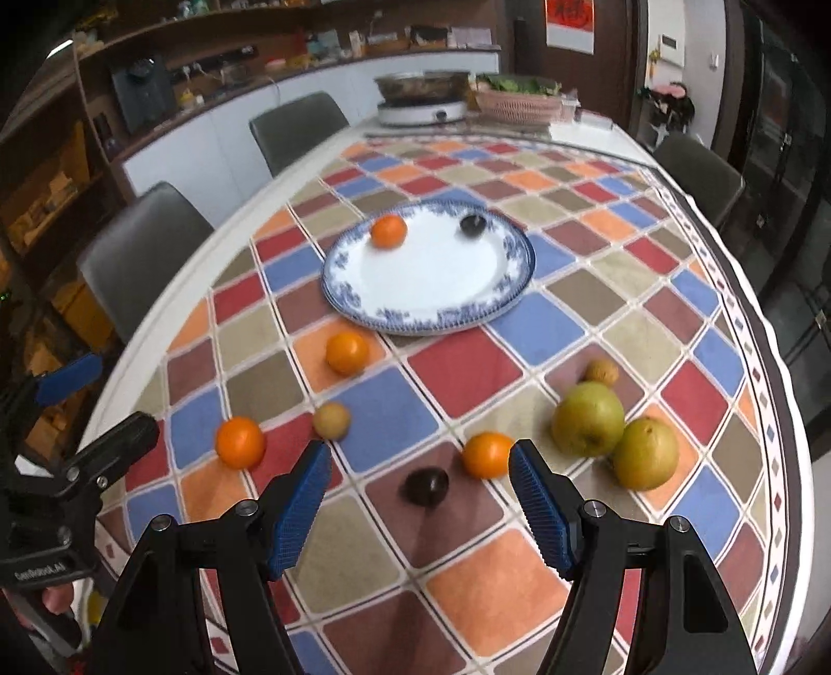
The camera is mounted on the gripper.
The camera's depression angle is 51 deg.
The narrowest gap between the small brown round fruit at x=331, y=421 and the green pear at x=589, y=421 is 13 cm.
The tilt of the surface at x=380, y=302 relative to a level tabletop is 15 deg.
